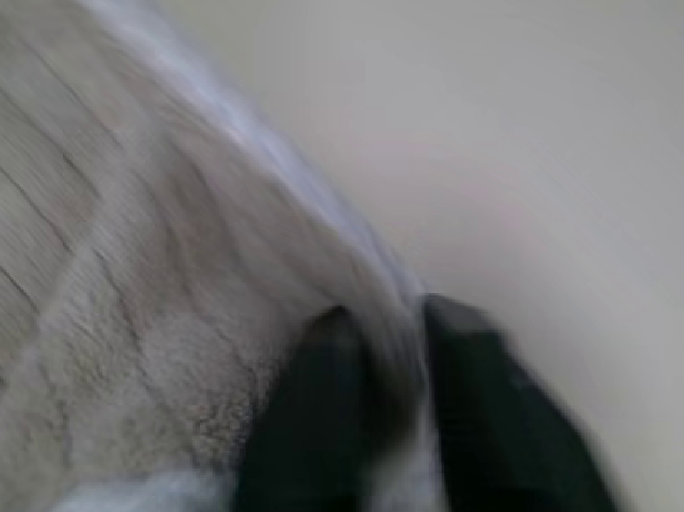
| the towel at (168,305) depth | 0.09 m |
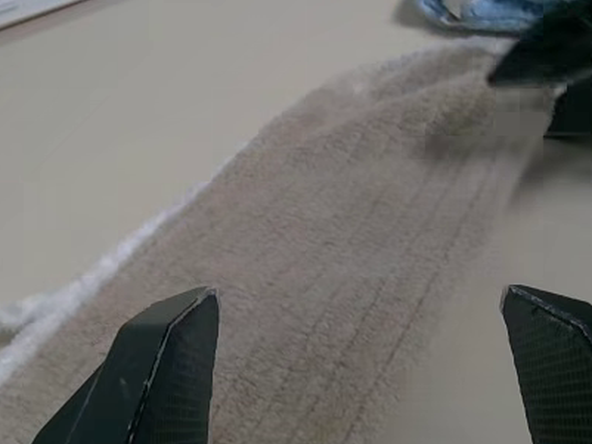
| the whitish corded edging at (58,306) depth | 0.19 m |
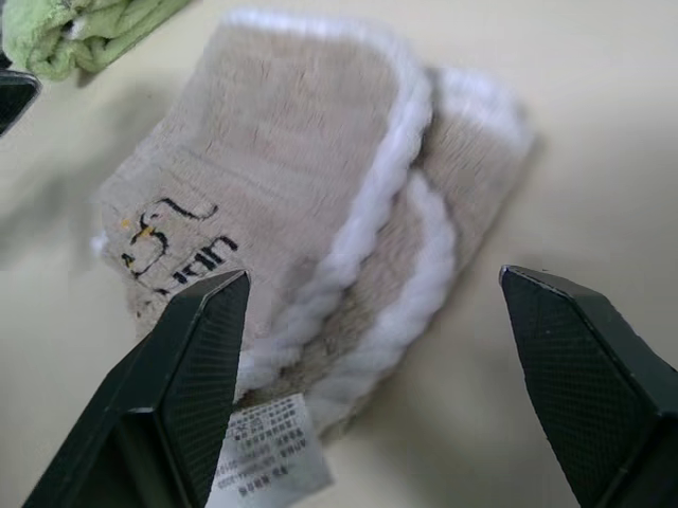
| the small label at (267,454) depth | 0.09 m |
